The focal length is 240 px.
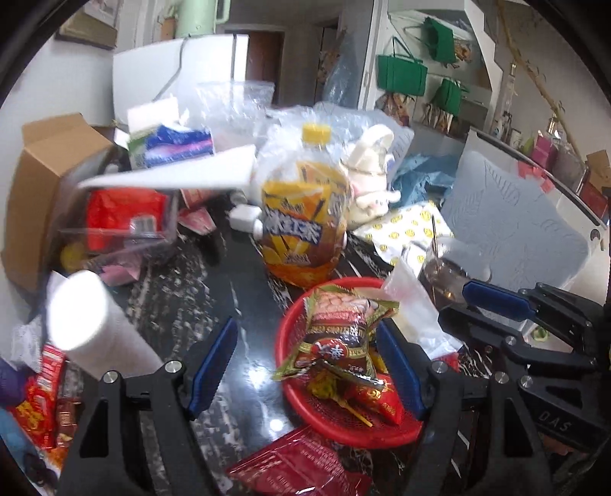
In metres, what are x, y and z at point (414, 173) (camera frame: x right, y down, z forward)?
(0.767, -0.593, 1.431)

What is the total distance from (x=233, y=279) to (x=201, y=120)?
37.7 centimetres

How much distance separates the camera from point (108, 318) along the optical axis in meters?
0.111

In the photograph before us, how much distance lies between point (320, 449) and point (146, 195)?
37.5 cm

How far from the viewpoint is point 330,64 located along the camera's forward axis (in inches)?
63.02

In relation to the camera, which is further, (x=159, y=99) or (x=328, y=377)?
(x=159, y=99)

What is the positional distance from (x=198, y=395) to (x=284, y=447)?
13.5cm

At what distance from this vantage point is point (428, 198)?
1.450 meters

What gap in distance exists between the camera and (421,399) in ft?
0.201

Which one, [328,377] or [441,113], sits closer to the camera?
[328,377]

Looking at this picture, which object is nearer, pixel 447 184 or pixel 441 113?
pixel 447 184

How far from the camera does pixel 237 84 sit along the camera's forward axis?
0.403m

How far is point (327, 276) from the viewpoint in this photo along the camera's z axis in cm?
29.1

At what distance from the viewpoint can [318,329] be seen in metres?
0.167

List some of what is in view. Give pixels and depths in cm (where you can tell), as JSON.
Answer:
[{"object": "red basket", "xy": [344, 424]}, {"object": "brown cardboard box", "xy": [50, 183]}, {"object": "yellow-capped iced tea bottle", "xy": [302, 214], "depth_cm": 23.6}, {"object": "clear bin", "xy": [122, 225]}, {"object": "white cylinder", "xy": [92, 324]}]

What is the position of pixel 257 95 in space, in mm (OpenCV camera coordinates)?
(-107, -369, 431)

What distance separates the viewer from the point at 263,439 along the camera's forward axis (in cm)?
16.6

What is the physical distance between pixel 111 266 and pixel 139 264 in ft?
0.154
